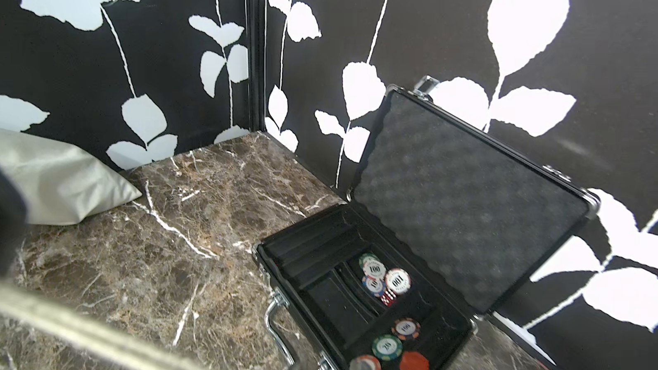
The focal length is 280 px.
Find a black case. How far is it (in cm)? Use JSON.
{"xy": [461, 214], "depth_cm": 39.8}
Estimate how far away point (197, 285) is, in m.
0.392
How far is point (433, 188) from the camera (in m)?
0.419
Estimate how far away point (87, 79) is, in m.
0.479
